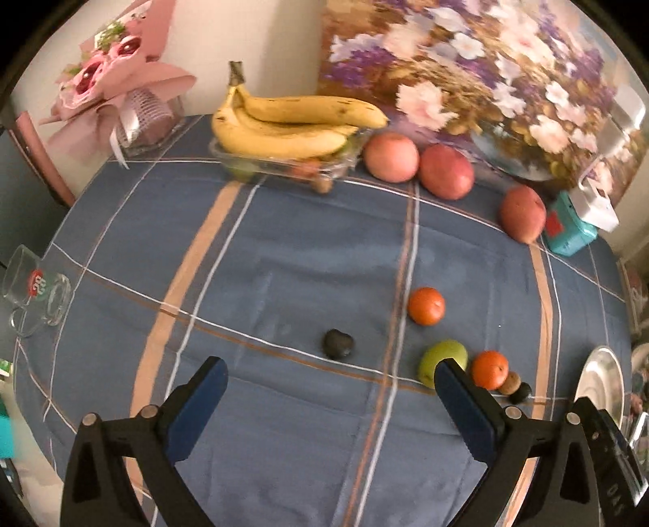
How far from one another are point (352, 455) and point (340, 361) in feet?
0.289

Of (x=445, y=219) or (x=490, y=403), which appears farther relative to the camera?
(x=445, y=219)

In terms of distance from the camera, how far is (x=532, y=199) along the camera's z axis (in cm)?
24.0

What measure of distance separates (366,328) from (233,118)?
291 millimetres

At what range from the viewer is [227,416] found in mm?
189

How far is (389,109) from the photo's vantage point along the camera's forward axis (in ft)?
0.921

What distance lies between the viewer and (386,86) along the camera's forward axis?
0.254 meters

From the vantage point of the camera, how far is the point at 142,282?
0.237m

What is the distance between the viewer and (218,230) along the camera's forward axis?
0.878 ft

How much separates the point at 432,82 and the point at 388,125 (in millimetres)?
97

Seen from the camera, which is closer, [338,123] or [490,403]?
[490,403]

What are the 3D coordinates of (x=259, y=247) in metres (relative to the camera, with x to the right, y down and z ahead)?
(-0.073, -0.039, 0.259)

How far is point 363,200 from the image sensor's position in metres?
0.292

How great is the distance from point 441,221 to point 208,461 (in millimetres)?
368

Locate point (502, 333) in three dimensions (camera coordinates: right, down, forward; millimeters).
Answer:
(197, 55, 229)

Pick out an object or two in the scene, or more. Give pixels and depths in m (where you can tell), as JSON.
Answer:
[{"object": "green fruit", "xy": [440, 357]}, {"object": "dark plum", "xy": [338, 343], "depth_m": 0.208}, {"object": "glass mug", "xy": [35, 290]}, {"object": "flower painting", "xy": [467, 73]}, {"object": "pink bouquet", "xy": [110, 81]}]

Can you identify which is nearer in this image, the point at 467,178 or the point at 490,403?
the point at 490,403

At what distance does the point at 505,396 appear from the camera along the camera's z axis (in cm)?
20.1
